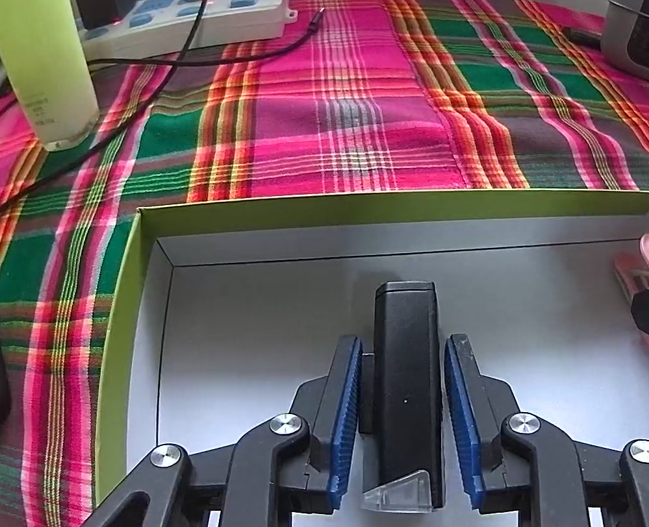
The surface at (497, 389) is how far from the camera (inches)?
Around 3.5 in.
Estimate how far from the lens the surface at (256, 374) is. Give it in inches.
Its depth is about 5.1 in.
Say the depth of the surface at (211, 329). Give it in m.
I'd estimate 0.138 m.
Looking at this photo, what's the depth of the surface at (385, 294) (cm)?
It's roughly 11.6 cm from the lens.
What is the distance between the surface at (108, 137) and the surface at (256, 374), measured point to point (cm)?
Roughly 16.9 cm.
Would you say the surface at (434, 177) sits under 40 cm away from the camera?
yes
